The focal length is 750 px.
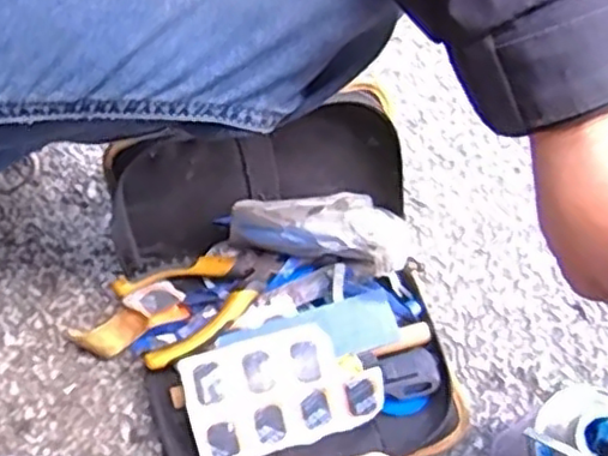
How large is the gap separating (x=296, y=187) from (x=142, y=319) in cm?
14.1

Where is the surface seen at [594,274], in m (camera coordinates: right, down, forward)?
(0.112, 0.018, 0.296)

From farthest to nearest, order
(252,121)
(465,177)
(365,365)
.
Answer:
1. (465,177)
2. (365,365)
3. (252,121)

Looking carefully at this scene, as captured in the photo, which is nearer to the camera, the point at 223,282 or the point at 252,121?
the point at 252,121

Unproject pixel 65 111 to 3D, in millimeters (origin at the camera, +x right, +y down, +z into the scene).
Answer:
(-103, -51, 324)

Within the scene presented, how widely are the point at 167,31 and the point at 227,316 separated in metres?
0.245

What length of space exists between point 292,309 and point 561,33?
0.290 meters

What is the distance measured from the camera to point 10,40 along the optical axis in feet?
1.006

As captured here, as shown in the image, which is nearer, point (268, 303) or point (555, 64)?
point (555, 64)

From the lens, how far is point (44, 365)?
51.9cm

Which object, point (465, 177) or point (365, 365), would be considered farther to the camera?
point (465, 177)

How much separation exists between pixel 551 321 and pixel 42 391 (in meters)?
0.366

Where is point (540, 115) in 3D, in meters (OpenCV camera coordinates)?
(0.086, -0.041, 0.282)

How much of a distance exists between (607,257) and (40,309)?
0.398 m

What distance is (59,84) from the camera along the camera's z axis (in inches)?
12.31

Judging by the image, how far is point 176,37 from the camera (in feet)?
0.979

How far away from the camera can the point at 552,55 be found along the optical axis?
271 mm

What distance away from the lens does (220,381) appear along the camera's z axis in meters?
0.464

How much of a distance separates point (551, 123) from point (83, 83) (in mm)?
186

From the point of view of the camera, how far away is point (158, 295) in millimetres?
515

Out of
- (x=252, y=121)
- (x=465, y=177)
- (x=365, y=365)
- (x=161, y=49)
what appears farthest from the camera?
(x=465, y=177)

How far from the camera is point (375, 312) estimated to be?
515mm

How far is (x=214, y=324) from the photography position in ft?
1.626
